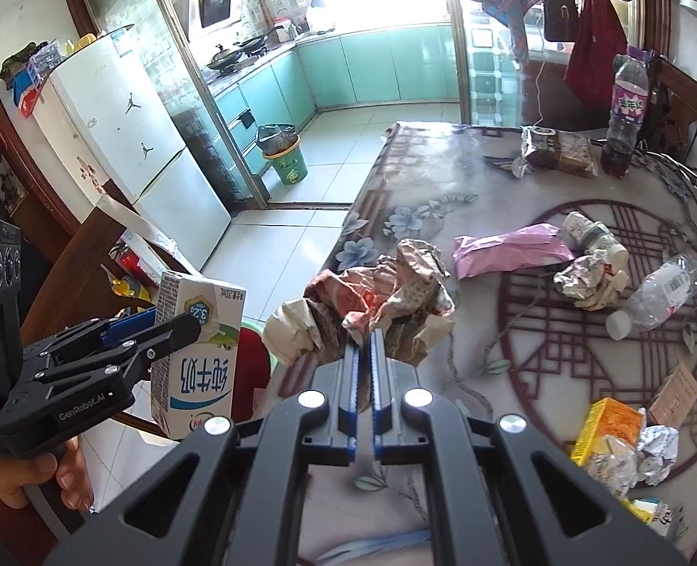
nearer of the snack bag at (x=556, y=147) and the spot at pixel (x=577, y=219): The spot at pixel (x=577, y=219)
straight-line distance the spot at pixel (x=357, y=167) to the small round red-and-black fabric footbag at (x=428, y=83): Not visible
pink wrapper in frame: True
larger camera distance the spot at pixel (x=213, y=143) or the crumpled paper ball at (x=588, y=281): The spot at pixel (x=213, y=143)
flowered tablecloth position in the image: (x=417, y=199)
